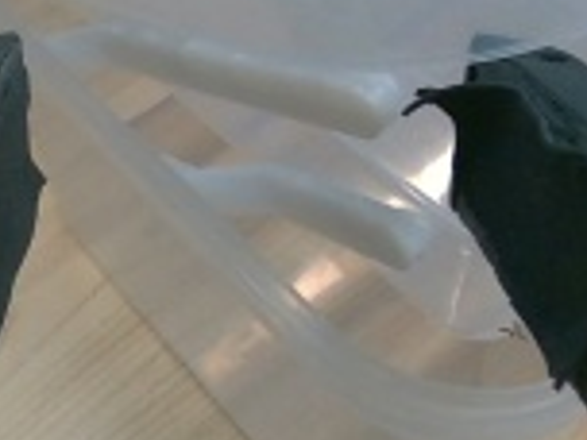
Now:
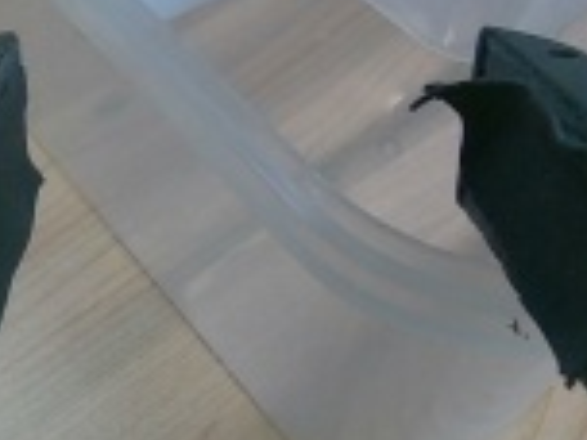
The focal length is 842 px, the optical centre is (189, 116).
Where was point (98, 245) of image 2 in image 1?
[151, 351]
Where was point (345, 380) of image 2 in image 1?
out of view
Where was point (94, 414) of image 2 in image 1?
out of view
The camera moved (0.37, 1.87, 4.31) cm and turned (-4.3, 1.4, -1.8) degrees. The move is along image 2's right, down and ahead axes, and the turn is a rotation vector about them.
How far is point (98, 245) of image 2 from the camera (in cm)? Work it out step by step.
In image 1: (151, 351)
Lens distortion: small
Corrected for the turn = (151, 351) rotated by (4.3, -1.4, 1.8) degrees = (125, 283)
Shift in y = 283 − 245 = 38 px
Pixels from centre = 283 − 116 = 167 px
Depth = (focal length × move down − pixels from centre × move ahead) ÷ shift = (842 × 1.87 − 167 × 4.31) ÷ 38 = (1574.54 − 719.77) ÷ 38 = 854.77 ÷ 38 = 22.5 cm
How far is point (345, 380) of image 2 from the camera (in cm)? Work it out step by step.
In image 1: out of view, so can't triangulate
Depth ≈ 15.0 cm
